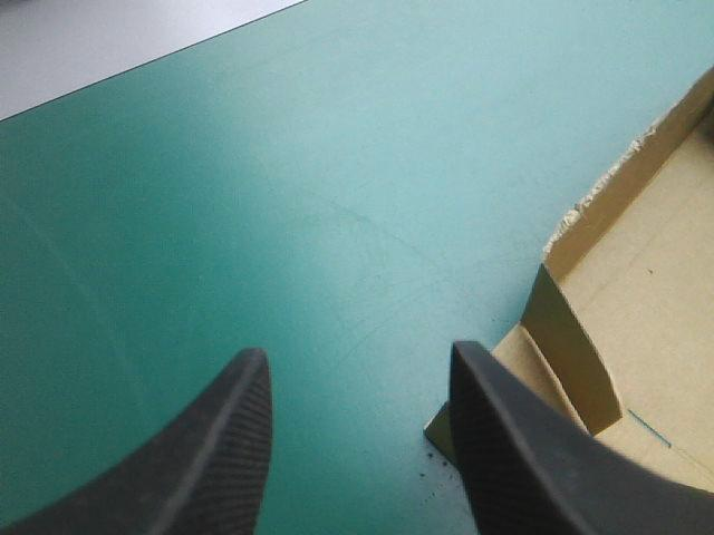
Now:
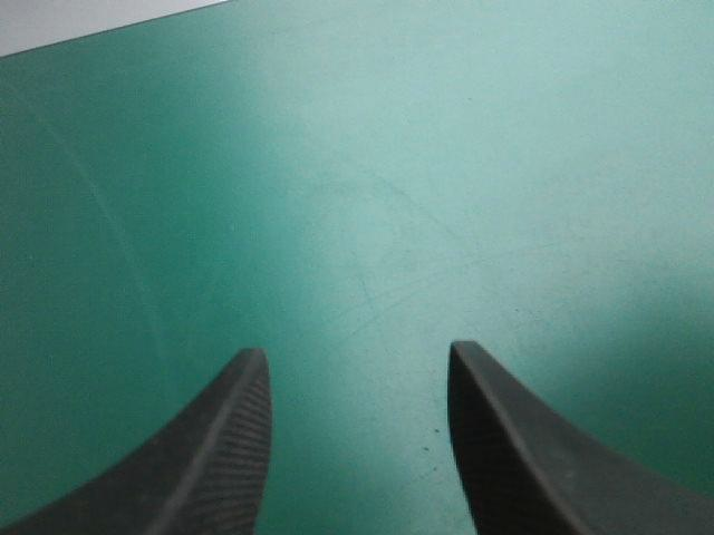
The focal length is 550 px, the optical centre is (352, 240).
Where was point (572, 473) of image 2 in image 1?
on the gripper
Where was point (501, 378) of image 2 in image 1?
on the gripper
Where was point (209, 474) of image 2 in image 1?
on the gripper
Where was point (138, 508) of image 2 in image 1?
on the gripper
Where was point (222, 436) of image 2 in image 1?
on the gripper
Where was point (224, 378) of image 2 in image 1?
on the gripper
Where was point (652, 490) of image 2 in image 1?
on the gripper
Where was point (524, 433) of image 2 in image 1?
on the gripper
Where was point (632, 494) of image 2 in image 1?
on the gripper
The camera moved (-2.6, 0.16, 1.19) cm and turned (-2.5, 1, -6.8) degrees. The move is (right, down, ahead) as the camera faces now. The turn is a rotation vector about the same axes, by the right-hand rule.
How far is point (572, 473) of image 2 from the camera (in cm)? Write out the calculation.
Match in image 1: it moves with the camera, so can't triangulate
Depth by eye: about 6.9 cm
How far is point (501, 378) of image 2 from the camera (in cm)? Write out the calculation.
Match in image 1: it moves with the camera, so can't triangulate
Depth by eye: about 9.9 cm
